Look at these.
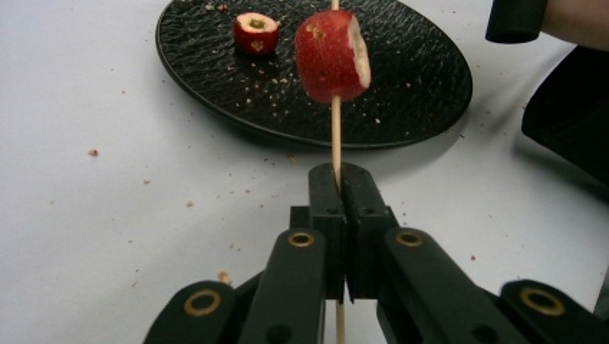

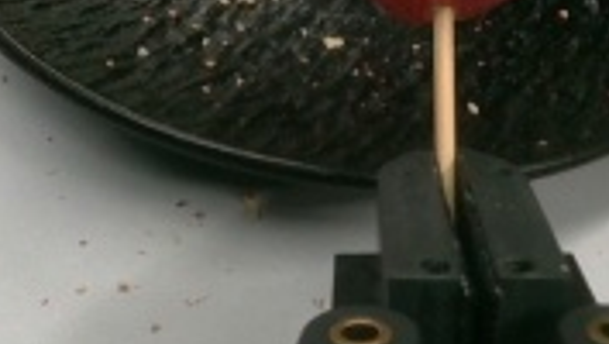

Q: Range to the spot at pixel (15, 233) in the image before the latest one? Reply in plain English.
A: Somewhere near 12.2 cm.
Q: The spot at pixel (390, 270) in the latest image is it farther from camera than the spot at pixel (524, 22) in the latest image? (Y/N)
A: N
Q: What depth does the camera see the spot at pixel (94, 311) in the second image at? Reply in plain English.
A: The depth is 14.0 cm.
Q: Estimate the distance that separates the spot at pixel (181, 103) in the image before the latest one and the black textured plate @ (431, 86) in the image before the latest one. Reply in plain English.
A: About 15.9 cm.
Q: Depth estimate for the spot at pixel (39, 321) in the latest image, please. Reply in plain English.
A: The spot at pixel (39, 321) in the latest image sits about 13.8 cm away.
